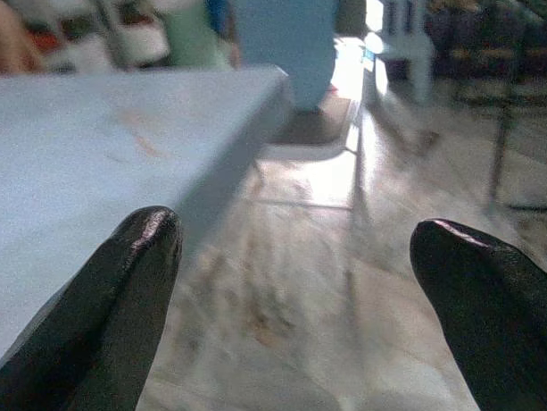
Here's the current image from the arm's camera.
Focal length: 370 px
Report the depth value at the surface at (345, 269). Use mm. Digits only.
1070

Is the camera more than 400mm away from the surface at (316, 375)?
Yes.

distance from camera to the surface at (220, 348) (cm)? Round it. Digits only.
91

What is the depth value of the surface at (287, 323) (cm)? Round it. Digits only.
95

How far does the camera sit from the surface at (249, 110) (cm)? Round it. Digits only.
31

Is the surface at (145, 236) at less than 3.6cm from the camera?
No.

